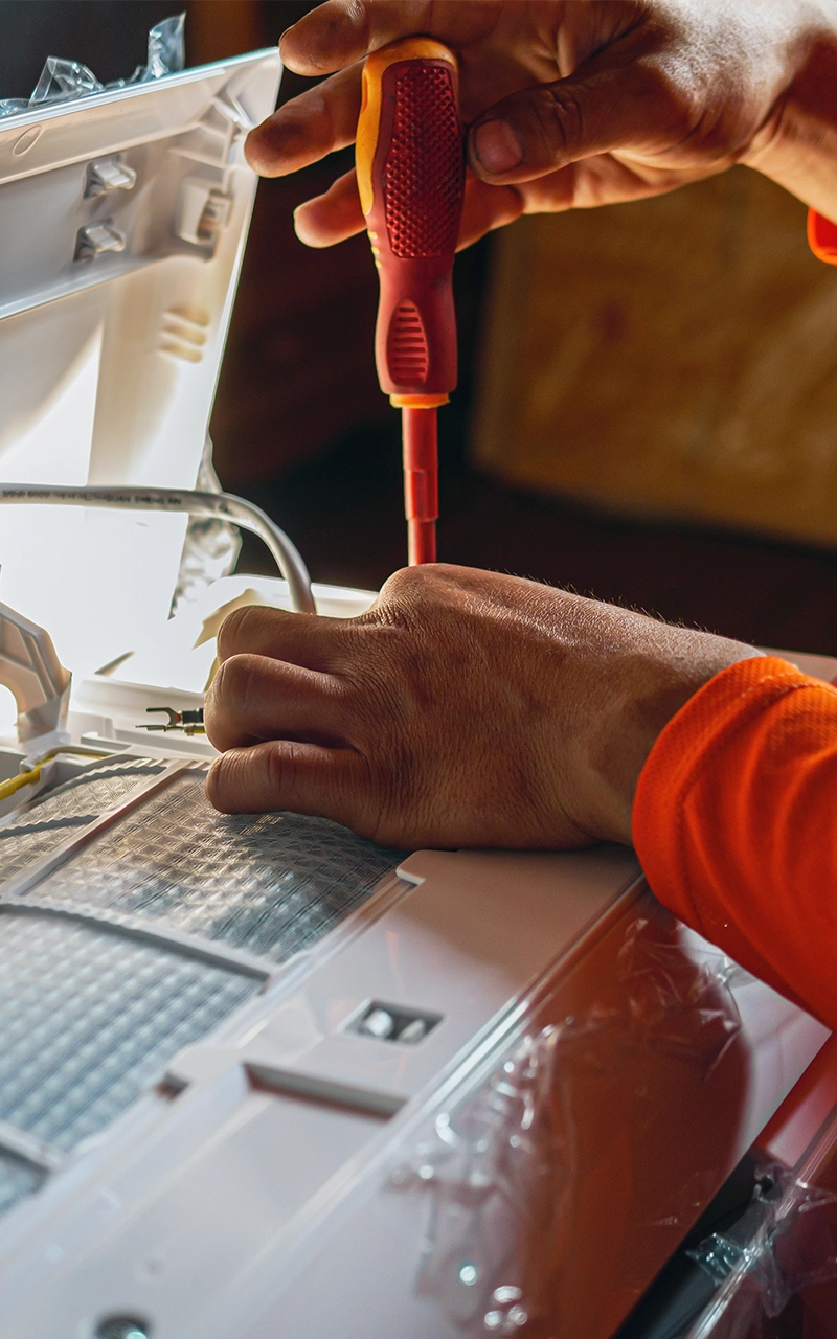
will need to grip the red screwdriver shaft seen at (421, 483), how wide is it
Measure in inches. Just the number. 0.4
